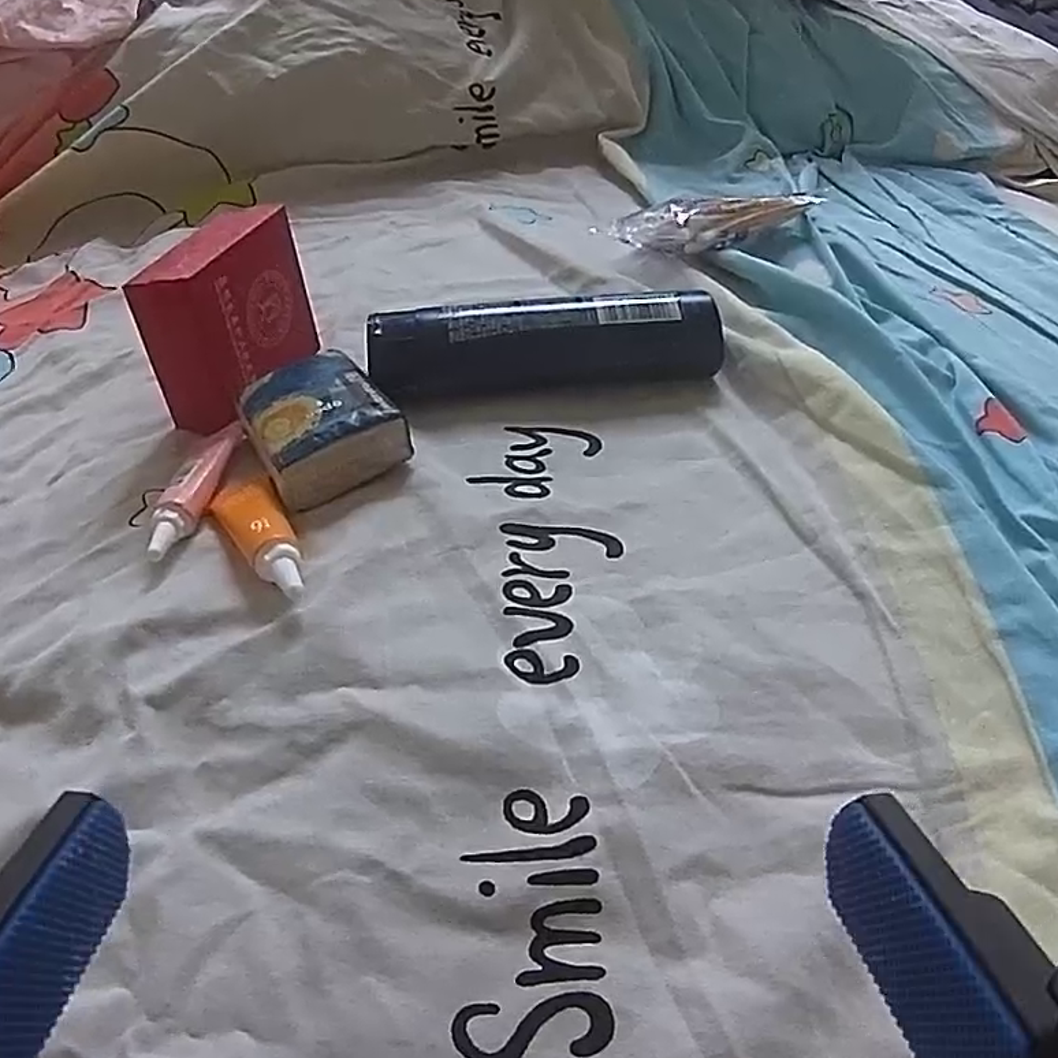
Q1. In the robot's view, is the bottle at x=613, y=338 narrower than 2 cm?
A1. no

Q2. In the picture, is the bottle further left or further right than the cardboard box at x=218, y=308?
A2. right

